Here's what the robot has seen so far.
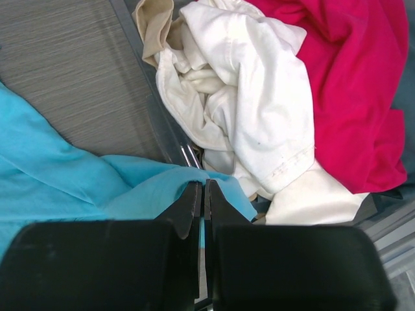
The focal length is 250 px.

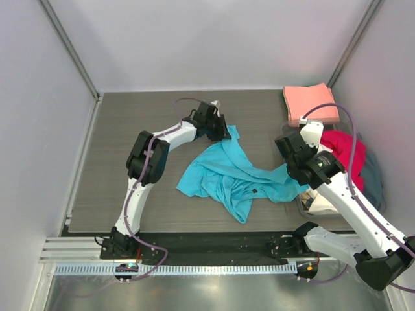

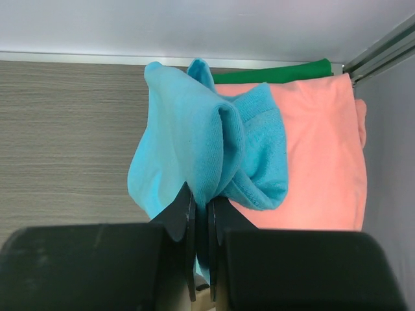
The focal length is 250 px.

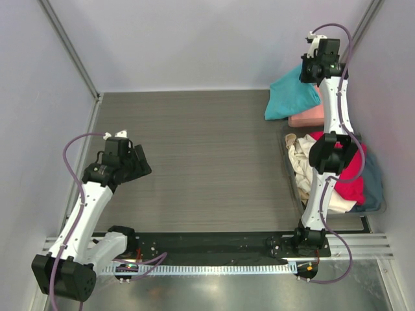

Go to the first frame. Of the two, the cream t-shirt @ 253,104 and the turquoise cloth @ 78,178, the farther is the turquoise cloth.
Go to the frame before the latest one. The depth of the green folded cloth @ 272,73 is 15in.
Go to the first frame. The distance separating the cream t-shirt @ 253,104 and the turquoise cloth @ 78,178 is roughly 9in.
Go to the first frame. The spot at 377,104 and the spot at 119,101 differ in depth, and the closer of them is the spot at 377,104.
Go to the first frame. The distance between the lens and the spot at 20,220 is 12in.
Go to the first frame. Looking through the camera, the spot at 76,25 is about 13in away.
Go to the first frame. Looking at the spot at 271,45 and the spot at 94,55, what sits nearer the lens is the spot at 271,45.
